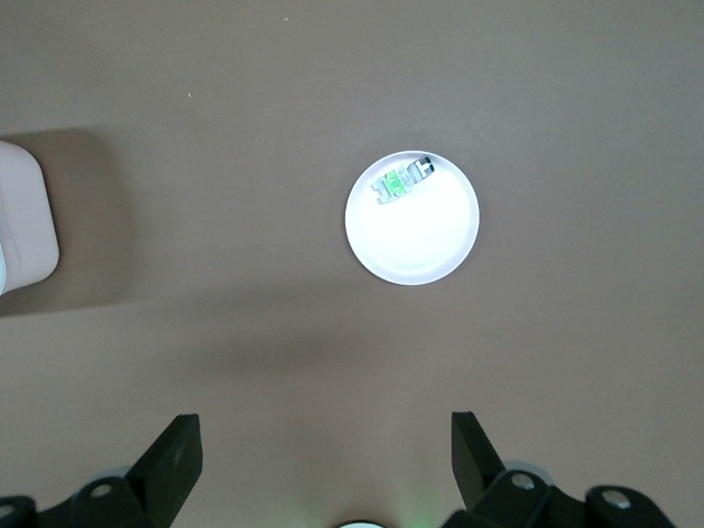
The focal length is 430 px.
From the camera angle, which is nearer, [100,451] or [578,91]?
[578,91]

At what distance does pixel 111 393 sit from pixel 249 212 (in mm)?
356

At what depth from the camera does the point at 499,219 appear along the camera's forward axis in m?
0.599

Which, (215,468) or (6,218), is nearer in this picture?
(6,218)

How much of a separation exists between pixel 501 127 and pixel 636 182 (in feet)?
0.673

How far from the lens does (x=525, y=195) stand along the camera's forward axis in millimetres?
593

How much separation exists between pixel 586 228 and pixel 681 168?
0.148 m

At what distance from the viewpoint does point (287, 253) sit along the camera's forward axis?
2.014 ft

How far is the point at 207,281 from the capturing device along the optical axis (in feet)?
2.043

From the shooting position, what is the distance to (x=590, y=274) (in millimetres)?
607

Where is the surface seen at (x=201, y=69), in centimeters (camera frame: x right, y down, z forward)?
(-20.9, -26.9, 57.9)

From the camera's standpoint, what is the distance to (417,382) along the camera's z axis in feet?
2.092

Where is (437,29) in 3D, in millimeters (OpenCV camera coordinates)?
(111, -316, 564)

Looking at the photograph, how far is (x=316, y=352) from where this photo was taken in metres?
0.634

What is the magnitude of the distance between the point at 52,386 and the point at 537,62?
0.854 m

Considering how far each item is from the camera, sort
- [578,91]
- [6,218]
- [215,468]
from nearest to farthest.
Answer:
[6,218] < [578,91] < [215,468]

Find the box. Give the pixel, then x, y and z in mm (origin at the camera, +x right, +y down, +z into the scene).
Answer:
(24,220), at (-431, -59, 551)

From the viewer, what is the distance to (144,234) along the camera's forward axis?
0.615 meters
